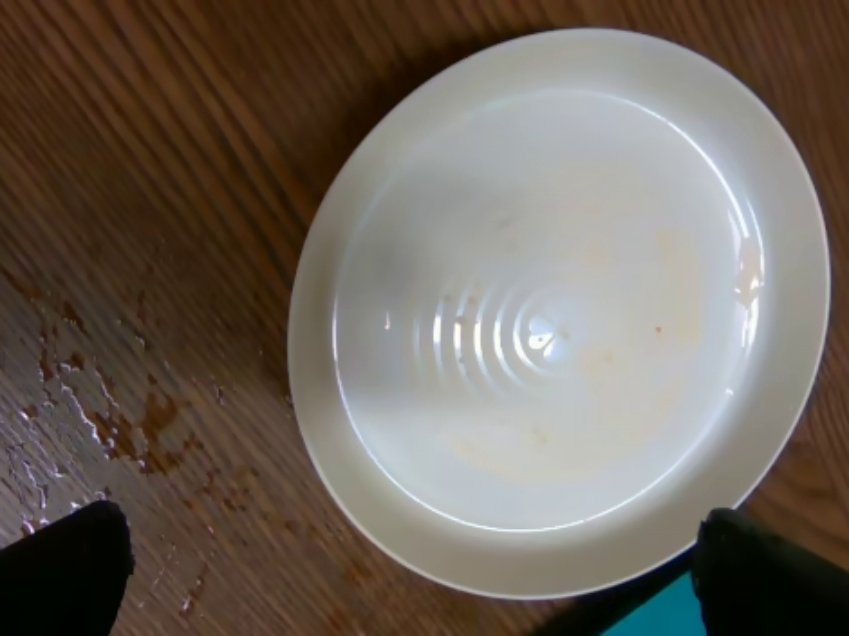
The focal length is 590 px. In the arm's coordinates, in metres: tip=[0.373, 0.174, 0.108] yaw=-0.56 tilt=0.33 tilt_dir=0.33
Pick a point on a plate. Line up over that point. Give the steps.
Plate: at (555, 326)
Where the gripper would land: (342, 360)
Error right in the picture ≈ 0.079 m
Error up in the picture ≈ 0.010 m
Picture right, in the arm's axes = (cos(yaw), sin(yaw)) = (cos(-0.56), sin(-0.56)) = (0.847, -0.531)
Picture up, in the arm's axes = (-sin(yaw), cos(yaw)) = (0.531, 0.847)
Move = error right * picture right + error up * picture up = 0.079 * (0.847, -0.531) + 0.010 * (0.531, 0.847) = (0.072, -0.033) m
Target = tip + move = (0.373, 0.174) + (0.072, -0.033) = (0.445, 0.141) m
Distance to move = sqrt(0.072^2 + (-0.033)^2) = 0.079 m
Lined up before the move (within 0.02 m)? 0.079 >= 0.02, so no
